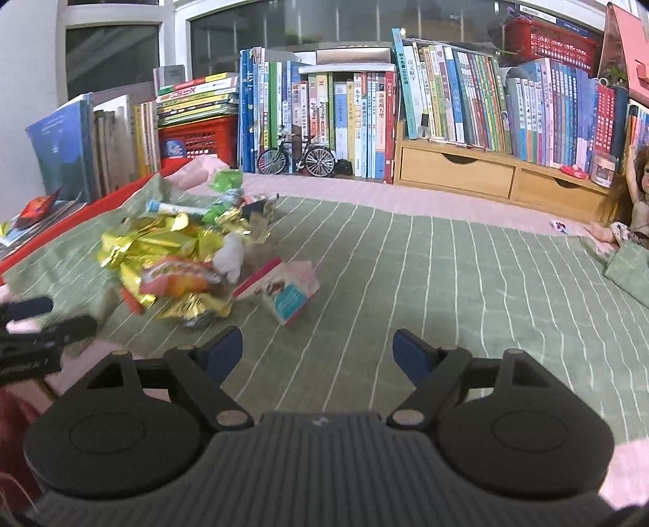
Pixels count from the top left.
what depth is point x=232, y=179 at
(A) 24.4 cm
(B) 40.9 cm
(B)
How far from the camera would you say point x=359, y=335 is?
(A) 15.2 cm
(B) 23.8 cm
(B)
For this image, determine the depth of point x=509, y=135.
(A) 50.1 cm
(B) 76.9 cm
(A)
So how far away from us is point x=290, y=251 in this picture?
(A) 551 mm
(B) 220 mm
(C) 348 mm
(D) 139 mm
(C)
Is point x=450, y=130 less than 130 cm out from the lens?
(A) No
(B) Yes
(B)
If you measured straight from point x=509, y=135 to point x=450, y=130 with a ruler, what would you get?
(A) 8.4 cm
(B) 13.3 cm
(B)
